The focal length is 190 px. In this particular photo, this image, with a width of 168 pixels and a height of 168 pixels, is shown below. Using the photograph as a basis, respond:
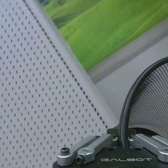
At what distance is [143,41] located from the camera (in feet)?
3.19

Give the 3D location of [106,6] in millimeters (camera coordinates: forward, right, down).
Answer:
(987, 122, -412)

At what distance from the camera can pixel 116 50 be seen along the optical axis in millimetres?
986

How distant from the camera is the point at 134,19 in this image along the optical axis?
974mm

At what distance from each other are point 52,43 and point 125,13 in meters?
0.62

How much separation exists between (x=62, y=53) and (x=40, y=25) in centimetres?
9.3

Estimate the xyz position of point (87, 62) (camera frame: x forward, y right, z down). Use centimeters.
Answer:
(98.6, 2.0, -11.2)

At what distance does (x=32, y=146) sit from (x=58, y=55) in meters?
0.25

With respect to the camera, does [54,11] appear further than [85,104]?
Yes

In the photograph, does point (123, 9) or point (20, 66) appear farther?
point (123, 9)

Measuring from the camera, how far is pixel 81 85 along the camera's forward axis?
497 mm

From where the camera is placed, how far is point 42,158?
50.8 centimetres

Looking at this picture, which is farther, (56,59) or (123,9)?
(123,9)

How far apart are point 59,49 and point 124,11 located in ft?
2.06

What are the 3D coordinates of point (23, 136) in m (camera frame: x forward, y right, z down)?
(0.518, -0.160, 0.141)

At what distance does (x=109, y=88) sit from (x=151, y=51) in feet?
1.01

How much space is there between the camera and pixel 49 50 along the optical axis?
0.51m

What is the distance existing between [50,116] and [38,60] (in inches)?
5.98

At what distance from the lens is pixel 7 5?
0.52 metres

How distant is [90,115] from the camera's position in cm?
49.2

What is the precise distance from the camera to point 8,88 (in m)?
0.52
